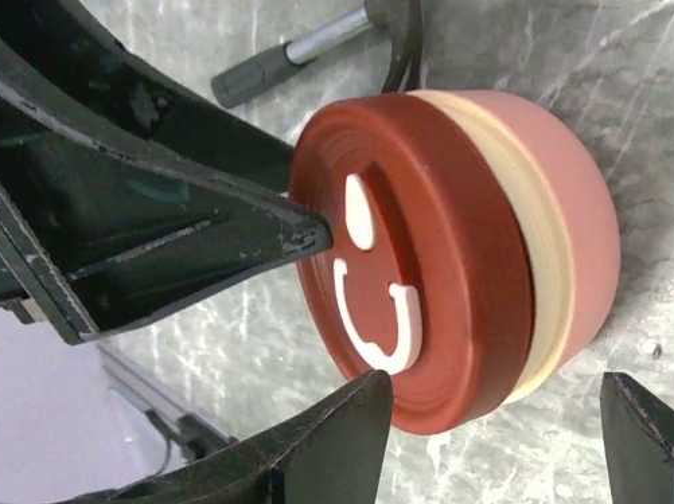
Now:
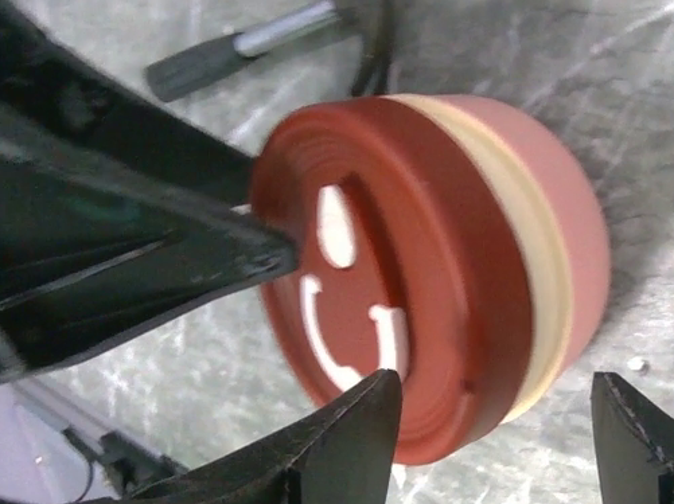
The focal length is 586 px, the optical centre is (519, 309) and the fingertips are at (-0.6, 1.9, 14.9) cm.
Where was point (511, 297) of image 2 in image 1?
[512, 280]
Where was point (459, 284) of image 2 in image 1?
[461, 267]
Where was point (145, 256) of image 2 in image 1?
[198, 232]
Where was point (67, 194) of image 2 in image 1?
[132, 177]
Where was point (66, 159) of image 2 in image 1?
[129, 147]
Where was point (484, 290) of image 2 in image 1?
[485, 273]
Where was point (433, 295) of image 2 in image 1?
[442, 276]
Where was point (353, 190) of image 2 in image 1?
[373, 178]
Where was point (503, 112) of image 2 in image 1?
[513, 104]
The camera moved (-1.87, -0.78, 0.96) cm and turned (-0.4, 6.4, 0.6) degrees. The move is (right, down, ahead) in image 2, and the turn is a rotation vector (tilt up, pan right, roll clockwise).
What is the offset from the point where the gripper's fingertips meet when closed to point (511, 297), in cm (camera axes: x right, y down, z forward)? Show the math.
Same point in image 1: (512, 280)
Lens distortion: small
Without the rotation = (512, 280) rotated by (0.4, -6.4, -0.6) degrees = (446, 276)
Disparity in x = 446 - 511 = -65 px
Pixels from centre = 446 - 519 = -73 px
Depth = (focal length × move right - pixels from centre × move ahead) / disparity = (586 × (-1.87) - (-73) × 0.96) / (-65) = (-1095.82 - (-70.08)) / (-65) = -1025.74 / (-65) = 15.8 cm
Right of the camera = (x - centre x) × depth / focal length = (511 - 519) × 15.8 / 586 = -0.2 cm
Down from the camera = (y - centre y) × depth / focal length = (297 - 309) × 15.8 / 586 = -0.3 cm
Offset = (right, down, depth) - fingertips = (-0.2, -0.3, 15.8) - (-0.6, 1.9, 14.9) = (0.4, -2.2, 0.9) cm
Between the fingers? no
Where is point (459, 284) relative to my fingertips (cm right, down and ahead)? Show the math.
Same point in image 1: (461, 267)
Lens distortion: small
Without the rotation = (461, 267) rotated by (0.4, -6.4, -0.6) degrees = (393, 263)
Disparity in x = 393 - 459 = -66 px
Pixels from centre = 393 - 519 = -126 px
Depth = (focal length × move right - pixels from centre × move ahead) / disparity = (586 × (-1.87) - (-126) × 0.96) / (-66) = (-1095.82 - (-120.96)) / (-66) = -974.86 / (-66) = 14.8 cm
Right of the camera = (x - centre x) × depth / focal length = (459 - 519) × 14.8 / 586 = -1.5 cm
Down from the camera = (y - centre y) × depth / focal length = (284 - 309) × 14.8 / 586 = -0.6 cm
Offset = (right, down, depth) - fingertips = (-1.5, -0.6, 14.8) - (-0.6, 1.9, 14.9) = (-0.9, -2.5, -0.1) cm
Between the fingers? no
